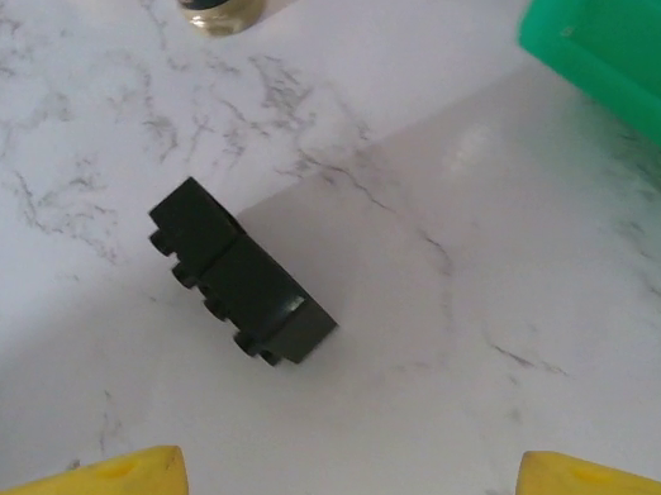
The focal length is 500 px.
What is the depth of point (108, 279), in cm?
19.8
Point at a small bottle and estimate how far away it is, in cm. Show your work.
Location: (220, 5)
Edges: (181, 5), (265, 5)
Size in pixels = 265 - 181 = 84 px
Physical size ≈ 3.6 cm
Distance = focal length · physical size / size in pixels = 500 · 3.6 / 84 = 21.4 cm
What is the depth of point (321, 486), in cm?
15.3
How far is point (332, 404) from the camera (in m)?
0.160
